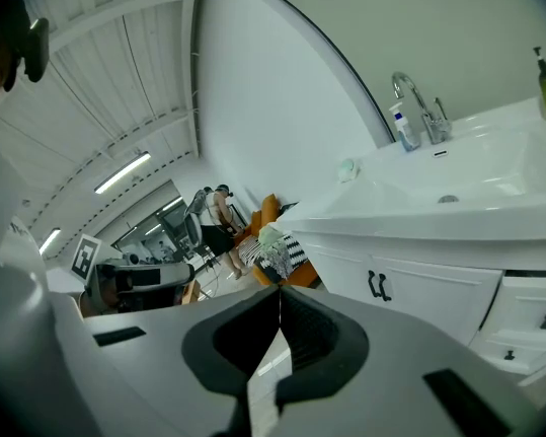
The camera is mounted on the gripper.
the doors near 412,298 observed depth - 11 in
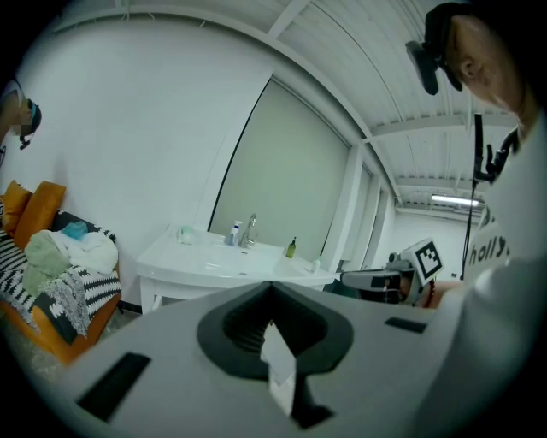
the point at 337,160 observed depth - 66 in
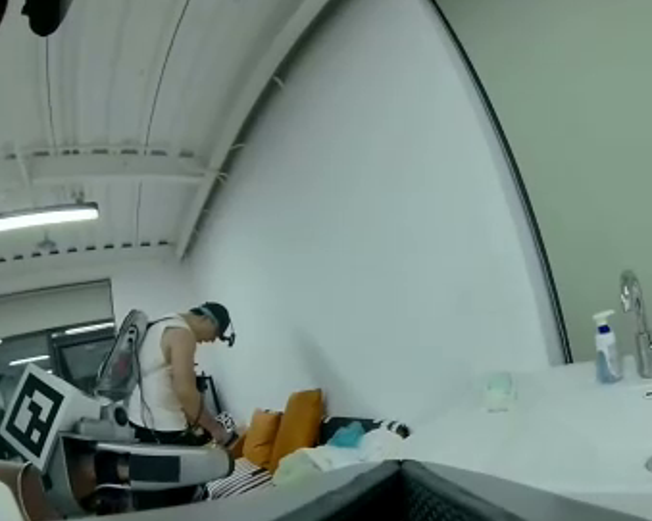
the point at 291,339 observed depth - 70 in
